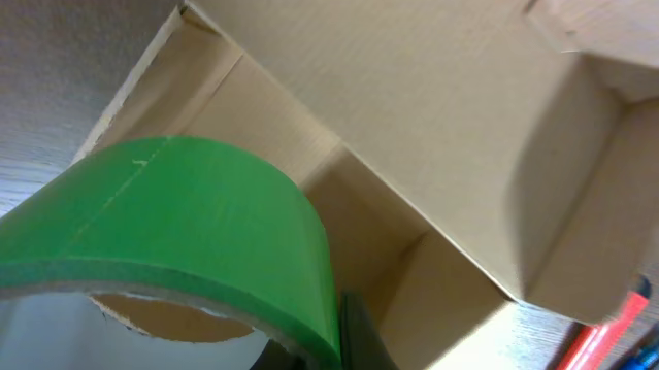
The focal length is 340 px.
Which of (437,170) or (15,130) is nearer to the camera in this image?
(437,170)

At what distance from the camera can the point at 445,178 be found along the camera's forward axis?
0.16m

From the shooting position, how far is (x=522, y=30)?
0.17 meters

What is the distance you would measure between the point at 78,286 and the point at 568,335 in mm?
354

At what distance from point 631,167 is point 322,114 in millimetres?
161

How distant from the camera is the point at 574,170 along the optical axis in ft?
0.59

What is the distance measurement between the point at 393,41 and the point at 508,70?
65mm

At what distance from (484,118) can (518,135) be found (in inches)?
0.88

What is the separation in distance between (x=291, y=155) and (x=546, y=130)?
0.15m

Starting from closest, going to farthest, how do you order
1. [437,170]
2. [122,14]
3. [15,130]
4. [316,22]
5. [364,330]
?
[364,330]
[316,22]
[437,170]
[122,14]
[15,130]

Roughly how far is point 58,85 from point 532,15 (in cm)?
29.4

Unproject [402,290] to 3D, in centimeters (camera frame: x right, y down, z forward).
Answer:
(4.9, 7.1, 22.5)

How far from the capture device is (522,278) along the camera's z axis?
166 millimetres

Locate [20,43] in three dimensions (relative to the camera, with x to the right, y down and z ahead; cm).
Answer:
(-20.1, -9.2, 21.4)

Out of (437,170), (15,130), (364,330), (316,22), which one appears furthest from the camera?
(15,130)

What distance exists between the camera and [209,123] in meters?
0.23

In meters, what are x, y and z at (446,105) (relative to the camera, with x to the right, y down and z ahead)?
(0.055, -0.037, 0.156)

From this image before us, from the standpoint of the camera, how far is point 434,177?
15.5 centimetres

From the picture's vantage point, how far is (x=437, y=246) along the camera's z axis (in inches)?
9.05

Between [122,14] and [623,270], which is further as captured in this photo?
[122,14]

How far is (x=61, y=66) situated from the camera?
21.9 centimetres

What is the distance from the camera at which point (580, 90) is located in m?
0.18
